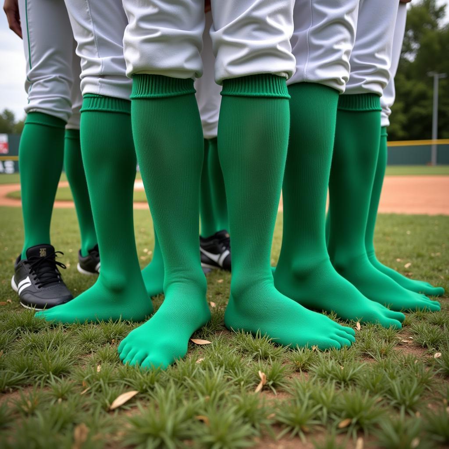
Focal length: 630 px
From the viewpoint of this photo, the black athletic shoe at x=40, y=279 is 1.24m away.
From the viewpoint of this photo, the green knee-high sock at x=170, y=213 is 1.01m away.
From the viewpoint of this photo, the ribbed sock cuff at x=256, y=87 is 0.97m away.
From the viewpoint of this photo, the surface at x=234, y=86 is 0.98m away.
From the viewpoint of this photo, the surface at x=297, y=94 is 1.08m away.
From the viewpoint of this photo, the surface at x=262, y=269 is 1.03m away.
